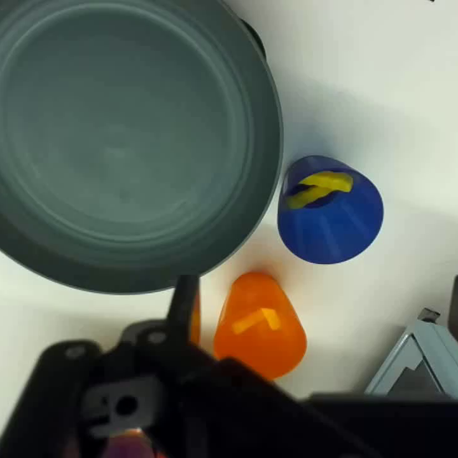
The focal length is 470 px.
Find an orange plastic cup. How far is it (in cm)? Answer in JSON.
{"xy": [261, 339], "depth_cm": 41.6}
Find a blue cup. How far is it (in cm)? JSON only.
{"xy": [329, 229], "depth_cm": 39.1}
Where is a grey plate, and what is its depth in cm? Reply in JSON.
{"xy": [105, 124], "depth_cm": 37.3}
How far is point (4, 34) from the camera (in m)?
0.335
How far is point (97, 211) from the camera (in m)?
0.395
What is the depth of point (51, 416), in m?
0.089
